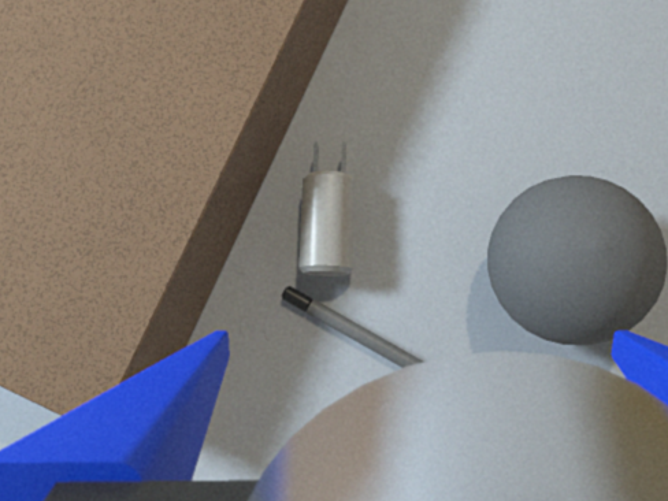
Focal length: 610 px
the pen at pixel (349,327) z distance from camera ... 27 cm
the ball at pixel (576,260) observed depth ... 20 cm
depth at the charger at pixel (327,221) ... 26 cm
measured distance the charger at pixel (327,221) to the pen at pixel (349,327) ... 5 cm
depth to pixel (227,6) ... 25 cm
